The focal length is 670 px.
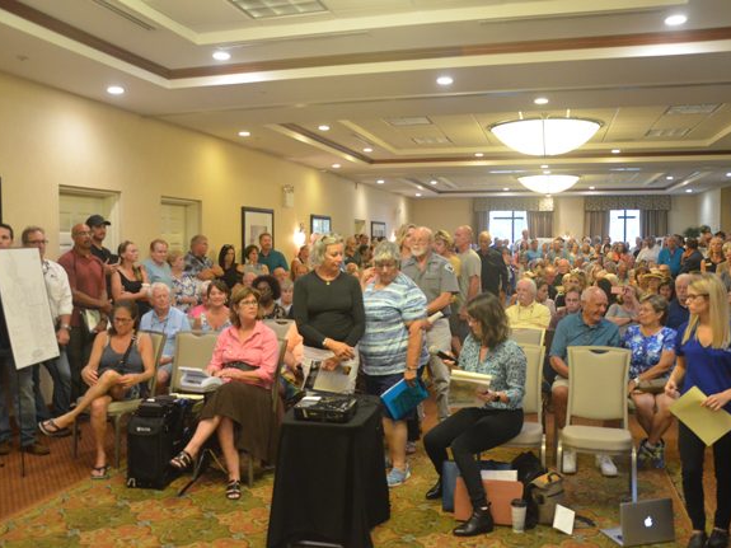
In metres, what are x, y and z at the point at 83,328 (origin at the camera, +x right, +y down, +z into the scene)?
(-2.48, 0.48, 5.89)

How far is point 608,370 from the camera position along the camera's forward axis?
4.25m

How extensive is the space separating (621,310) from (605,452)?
2.29m

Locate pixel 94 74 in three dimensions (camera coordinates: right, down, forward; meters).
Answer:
(-2.27, -1.68, 5.64)

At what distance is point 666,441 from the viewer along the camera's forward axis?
532 cm

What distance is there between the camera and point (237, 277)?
27.9ft

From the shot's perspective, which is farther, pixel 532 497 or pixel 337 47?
pixel 337 47

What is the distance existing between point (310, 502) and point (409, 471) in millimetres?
1312

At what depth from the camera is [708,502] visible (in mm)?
4116

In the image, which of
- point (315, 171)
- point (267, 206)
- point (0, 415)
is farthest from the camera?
point (315, 171)

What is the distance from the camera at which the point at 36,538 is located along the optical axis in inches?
142

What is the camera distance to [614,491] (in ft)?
14.0

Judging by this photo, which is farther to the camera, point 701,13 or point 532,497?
point 701,13

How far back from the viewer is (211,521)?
3.81m

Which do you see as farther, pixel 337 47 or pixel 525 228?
pixel 525 228

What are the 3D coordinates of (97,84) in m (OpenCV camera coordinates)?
(-2.39, -1.69, 5.98)

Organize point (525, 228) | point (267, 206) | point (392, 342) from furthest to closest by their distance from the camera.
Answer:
1. point (525, 228)
2. point (267, 206)
3. point (392, 342)

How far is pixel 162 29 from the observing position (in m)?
5.05

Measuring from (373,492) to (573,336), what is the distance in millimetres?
1949

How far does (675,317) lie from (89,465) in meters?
4.88

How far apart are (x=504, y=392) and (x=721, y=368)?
3.62ft

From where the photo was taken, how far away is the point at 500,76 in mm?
5805

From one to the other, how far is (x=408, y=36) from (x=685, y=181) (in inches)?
537
